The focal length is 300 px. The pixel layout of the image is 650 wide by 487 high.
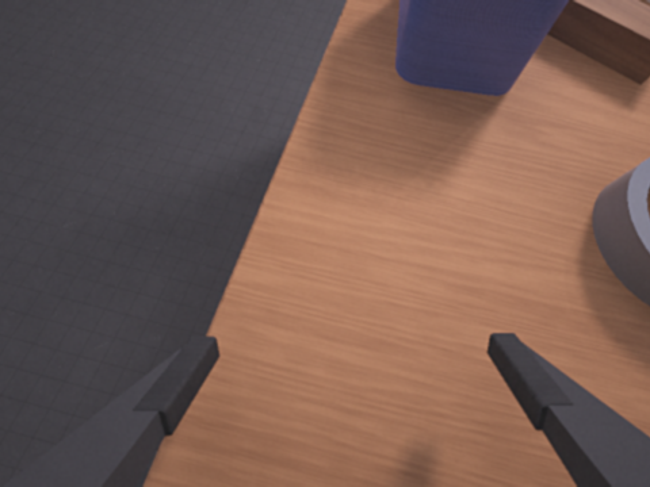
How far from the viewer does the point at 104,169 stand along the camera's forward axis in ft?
3.006

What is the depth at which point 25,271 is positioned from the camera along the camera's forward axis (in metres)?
0.809

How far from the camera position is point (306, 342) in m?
0.148

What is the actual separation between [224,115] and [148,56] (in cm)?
37.0

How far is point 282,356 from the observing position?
14.6 centimetres

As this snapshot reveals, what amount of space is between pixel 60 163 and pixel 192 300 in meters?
0.571

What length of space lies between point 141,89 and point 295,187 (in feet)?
3.635

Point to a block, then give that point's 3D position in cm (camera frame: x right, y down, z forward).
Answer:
(620, 34), at (21.7, -15.3, 20.1)

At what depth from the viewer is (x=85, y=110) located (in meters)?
0.998

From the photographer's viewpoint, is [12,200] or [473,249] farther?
[12,200]

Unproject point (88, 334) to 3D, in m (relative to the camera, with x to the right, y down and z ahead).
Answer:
(-0.525, 0.207, 0.748)

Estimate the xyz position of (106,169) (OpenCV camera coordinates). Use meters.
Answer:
(-0.597, -0.205, 0.916)

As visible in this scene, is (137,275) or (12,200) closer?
(137,275)

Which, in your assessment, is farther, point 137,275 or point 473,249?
point 137,275

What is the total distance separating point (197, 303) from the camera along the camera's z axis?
0.768 meters

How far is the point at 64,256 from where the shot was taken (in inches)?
32.35

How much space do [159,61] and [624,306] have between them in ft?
4.356

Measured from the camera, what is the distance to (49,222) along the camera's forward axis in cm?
85.8
